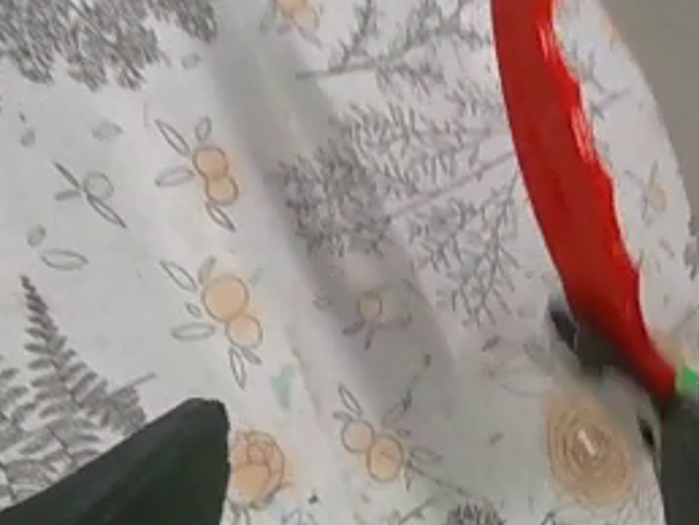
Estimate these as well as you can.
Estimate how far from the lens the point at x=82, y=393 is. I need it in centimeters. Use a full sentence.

Seen from the camera, the point at x=82, y=393 lies at a depth of 24.9 centimeters.

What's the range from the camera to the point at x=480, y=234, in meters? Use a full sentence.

The point at x=480, y=234 lies at roughly 0.323 meters from the camera.

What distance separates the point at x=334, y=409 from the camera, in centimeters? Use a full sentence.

The z-distance from the camera to the point at x=334, y=409 is 28.1 centimeters.

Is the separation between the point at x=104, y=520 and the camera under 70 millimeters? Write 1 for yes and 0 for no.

0

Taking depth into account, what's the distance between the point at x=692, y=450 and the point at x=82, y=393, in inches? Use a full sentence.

The distance of the point at x=692, y=450 from the point at x=82, y=393 is about 6.2 inches.

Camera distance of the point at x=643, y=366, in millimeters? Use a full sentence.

Seen from the camera, the point at x=643, y=366 lies at a depth of 326 millimeters.

